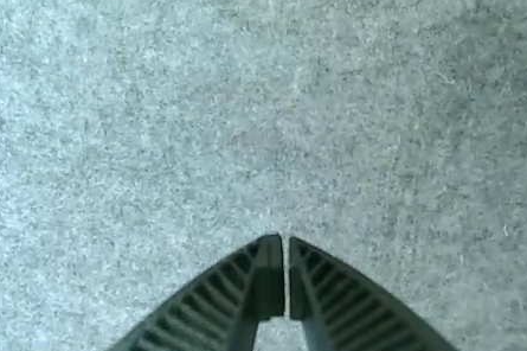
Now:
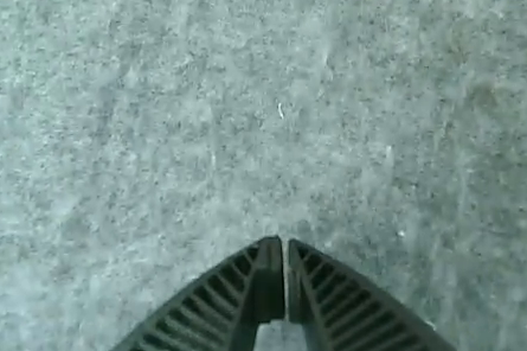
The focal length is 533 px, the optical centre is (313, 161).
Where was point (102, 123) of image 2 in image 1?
[390, 228]
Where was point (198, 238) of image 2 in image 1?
[450, 305]
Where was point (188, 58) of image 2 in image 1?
[444, 187]
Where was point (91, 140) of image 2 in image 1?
[384, 238]
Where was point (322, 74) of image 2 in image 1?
out of view
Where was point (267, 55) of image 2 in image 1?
[497, 188]
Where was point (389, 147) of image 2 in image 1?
out of view
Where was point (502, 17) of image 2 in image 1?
out of view
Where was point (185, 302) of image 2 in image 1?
on the gripper
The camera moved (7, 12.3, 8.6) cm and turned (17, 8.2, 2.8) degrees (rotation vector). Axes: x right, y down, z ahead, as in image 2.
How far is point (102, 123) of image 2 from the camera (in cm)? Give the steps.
Same point in image 1: (390, 228)
Lens distortion: small
Corrected for the turn = (390, 228) rotated by (-17, -8.2, -2.8) degrees = (323, 396)
Shift in y = 396 - 123 = 273 px
Pixels from centre = 396 - 161 = 235 px
Depth = (focal length * move down - pixels from centre * move ahead) / shift = (533 * 12.3 - 235 * 8.6) / 273 = (6555.9 - 2021) / 273 = 4534.9 / 273 = 16.6 cm
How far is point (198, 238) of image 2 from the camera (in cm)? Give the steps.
Same point in image 1: (450, 305)
Lens distortion: small
Corrected for the turn = (450, 305) rotated by (-17, -8.2, -2.8) degrees = (395, 482)
Shift in y = 482 - 238 = 244 px
Pixels from centre = 482 - 161 = 321 px
Depth = (focal length * move down - pixels from centre * move ahead) / shift = (533 * 12.3 - 321 * 8.6) / 244 = (6555.9 - 2760.6) / 244 = 3795.3 / 244 = 15.6 cm
